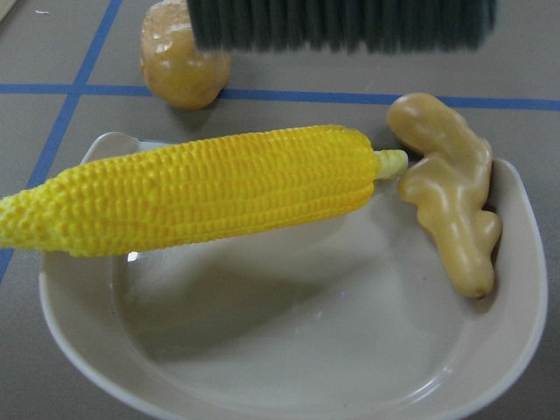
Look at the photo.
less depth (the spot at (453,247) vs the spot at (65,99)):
The spot at (453,247)
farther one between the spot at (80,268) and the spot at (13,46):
The spot at (13,46)
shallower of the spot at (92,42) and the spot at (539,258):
The spot at (539,258)
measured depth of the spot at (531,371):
0.195 m
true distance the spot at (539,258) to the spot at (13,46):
0.395 m
